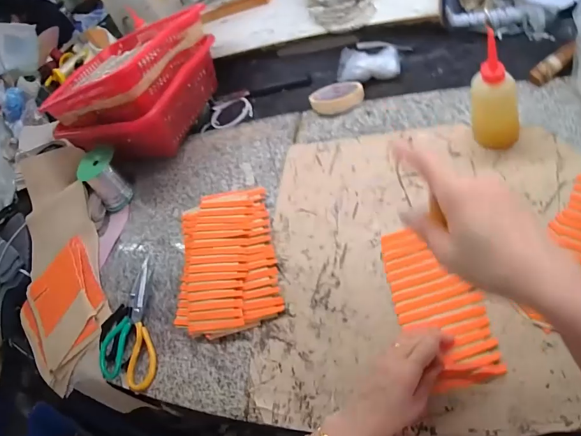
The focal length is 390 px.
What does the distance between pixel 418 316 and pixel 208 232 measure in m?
0.310

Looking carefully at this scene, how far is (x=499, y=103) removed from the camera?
420mm

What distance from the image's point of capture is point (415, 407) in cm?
32.4

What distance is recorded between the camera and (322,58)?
72.7 cm

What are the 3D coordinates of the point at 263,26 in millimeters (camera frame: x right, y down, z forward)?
(-73, -409, 784)

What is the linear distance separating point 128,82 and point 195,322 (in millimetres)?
408

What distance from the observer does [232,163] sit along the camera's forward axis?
2.214 ft

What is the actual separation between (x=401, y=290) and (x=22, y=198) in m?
0.869

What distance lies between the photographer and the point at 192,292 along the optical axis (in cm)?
53.6

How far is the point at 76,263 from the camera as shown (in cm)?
67.2

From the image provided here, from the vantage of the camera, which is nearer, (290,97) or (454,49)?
(454,49)

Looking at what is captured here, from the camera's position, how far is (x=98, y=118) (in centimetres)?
69.5

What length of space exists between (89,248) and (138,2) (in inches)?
29.01

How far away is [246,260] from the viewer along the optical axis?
0.530 m

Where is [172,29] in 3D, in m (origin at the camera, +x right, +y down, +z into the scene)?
(-0.234, -0.335, 0.647)

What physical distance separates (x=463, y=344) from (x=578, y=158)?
0.925 ft

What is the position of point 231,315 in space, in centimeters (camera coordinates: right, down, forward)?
(-7.9, 12.4, 49.2)

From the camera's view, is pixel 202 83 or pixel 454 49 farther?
pixel 202 83

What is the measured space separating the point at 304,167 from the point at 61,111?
1.855ft

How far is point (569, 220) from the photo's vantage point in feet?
1.197
